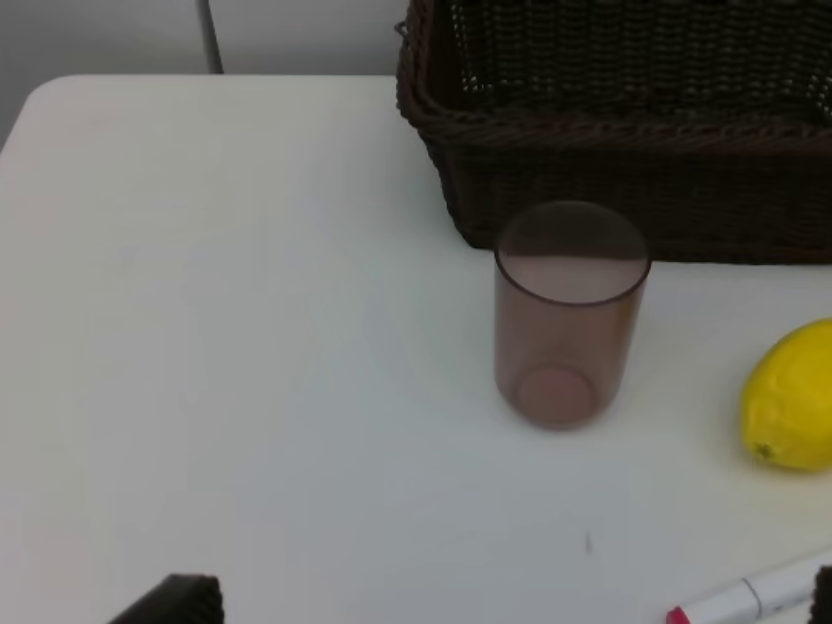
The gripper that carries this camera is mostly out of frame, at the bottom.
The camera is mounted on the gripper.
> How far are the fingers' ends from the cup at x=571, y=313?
26.4 centimeters
